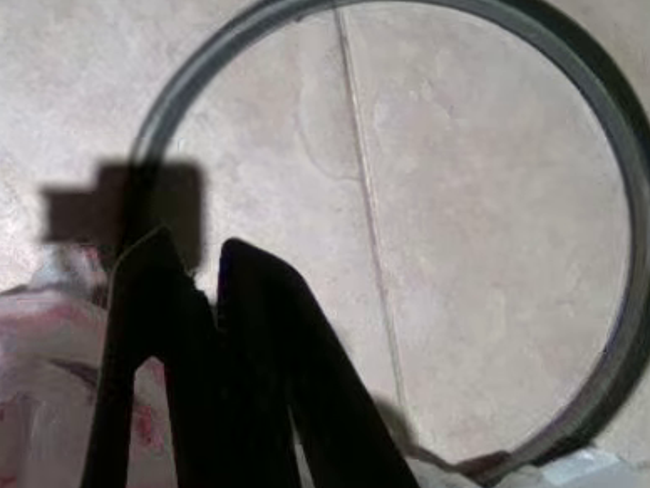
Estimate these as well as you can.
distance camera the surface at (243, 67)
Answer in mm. About 507mm
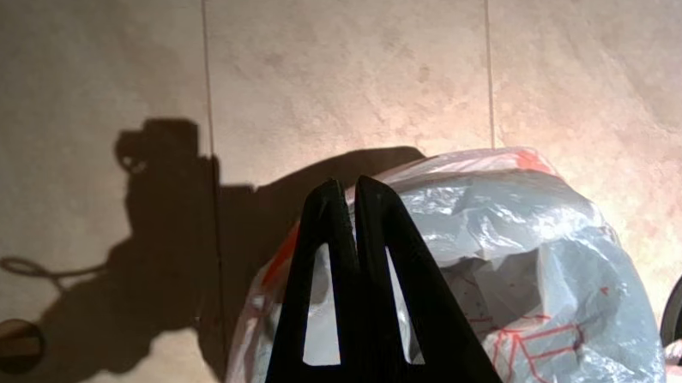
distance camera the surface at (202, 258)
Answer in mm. About 588mm
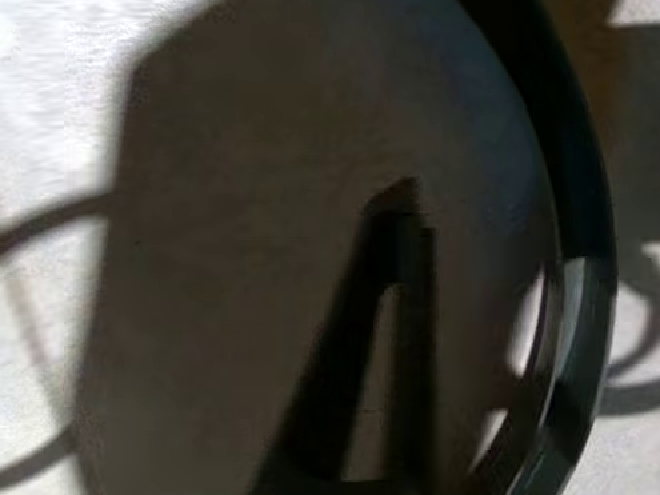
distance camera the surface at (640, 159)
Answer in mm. About 199mm
